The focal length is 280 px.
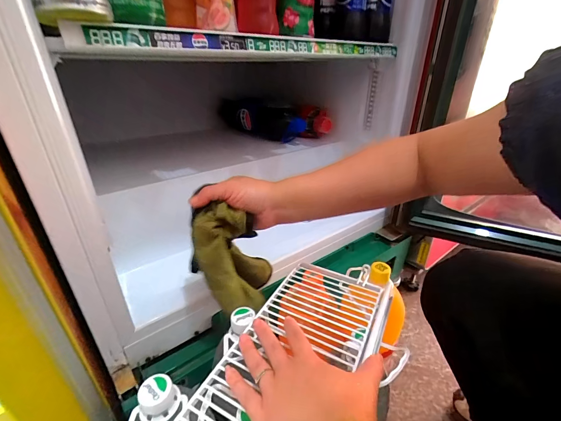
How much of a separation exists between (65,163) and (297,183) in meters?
0.25

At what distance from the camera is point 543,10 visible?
0.55 meters

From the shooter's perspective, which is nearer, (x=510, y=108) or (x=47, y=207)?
(x=510, y=108)

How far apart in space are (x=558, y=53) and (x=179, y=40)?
14.44 inches

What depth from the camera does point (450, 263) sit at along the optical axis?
404 millimetres

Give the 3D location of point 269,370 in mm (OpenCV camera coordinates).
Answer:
(-11, 154, 273)

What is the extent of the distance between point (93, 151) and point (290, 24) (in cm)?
67.3

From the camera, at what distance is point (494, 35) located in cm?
53.3

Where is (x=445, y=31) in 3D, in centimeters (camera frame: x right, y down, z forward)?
(30.1, -32.6, 51.8)

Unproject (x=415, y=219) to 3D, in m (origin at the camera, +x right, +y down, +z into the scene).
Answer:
(0.338, 0.022, 0.708)

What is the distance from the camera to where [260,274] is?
0.46 m

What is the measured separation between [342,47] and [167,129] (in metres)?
0.61

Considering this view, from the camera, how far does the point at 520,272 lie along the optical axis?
37.1cm

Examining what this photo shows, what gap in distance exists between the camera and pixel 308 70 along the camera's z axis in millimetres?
686

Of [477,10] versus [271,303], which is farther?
[477,10]

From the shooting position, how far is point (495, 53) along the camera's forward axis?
0.56m

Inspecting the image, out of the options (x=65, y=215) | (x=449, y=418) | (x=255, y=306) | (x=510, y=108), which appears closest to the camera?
(x=510, y=108)

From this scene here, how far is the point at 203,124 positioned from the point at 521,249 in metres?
0.91

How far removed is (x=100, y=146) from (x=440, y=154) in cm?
87.4

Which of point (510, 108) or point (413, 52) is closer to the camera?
point (510, 108)

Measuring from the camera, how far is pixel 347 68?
2.216 ft

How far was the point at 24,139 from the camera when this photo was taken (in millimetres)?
264

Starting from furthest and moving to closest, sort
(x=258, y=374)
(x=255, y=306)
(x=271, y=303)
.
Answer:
(x=255, y=306) → (x=271, y=303) → (x=258, y=374)
